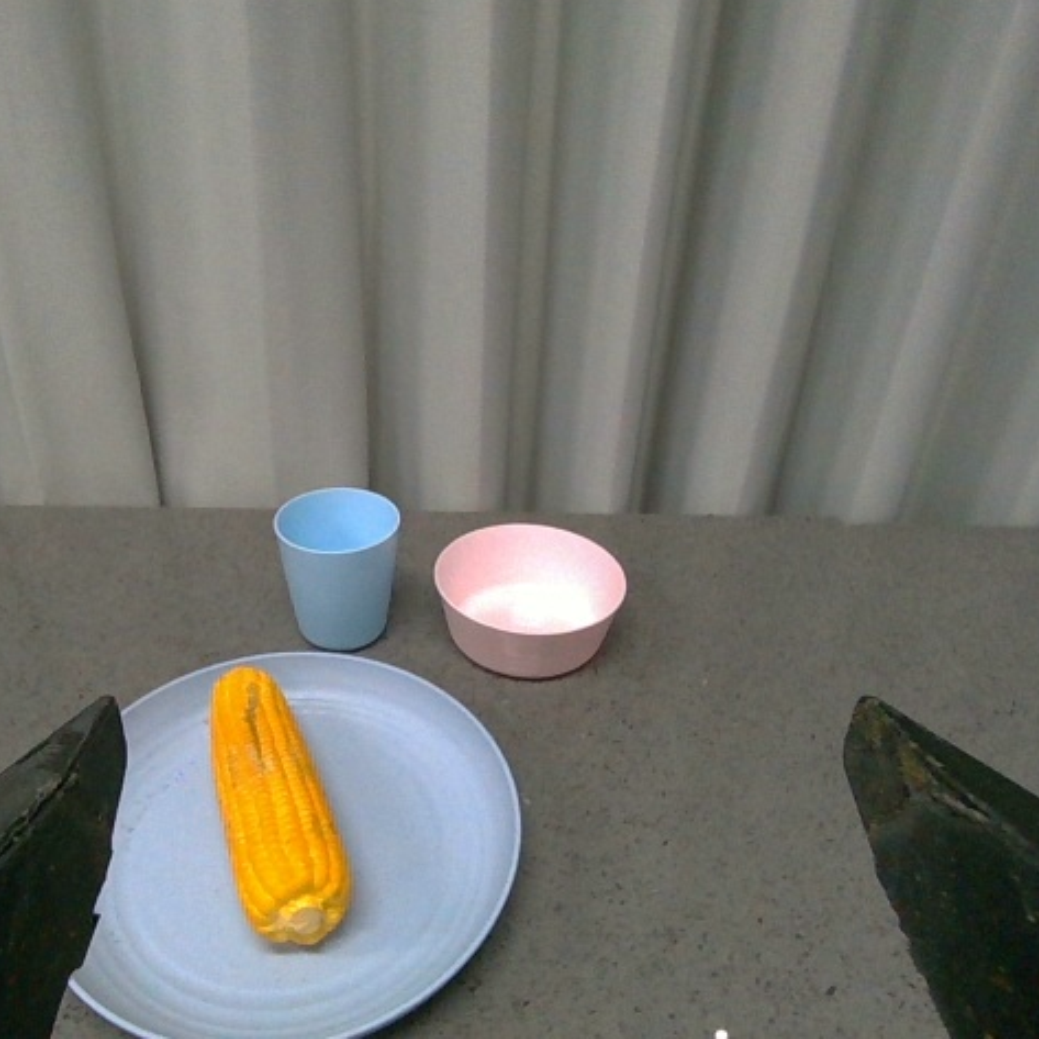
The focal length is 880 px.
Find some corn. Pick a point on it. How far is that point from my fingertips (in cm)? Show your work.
Where the fingertips would meet: pixel (465, 719), depth ≈ 10.0 cm
Corn: pixel (280, 831), depth ≈ 37.1 cm
Ahead = object depth - fingertip depth = 37.1 - 10.0 = 27.1 cm
Right of the fingertips ≈ -5.7 cm
Down from the fingertips ≈ 10.9 cm
Straight-line distance = √(ahead² + right² + down²) = √(27.1² + (-5.7)² + 10.9²) = 29.8 cm
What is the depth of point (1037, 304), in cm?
63.2
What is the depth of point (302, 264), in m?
0.613
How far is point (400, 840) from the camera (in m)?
0.427
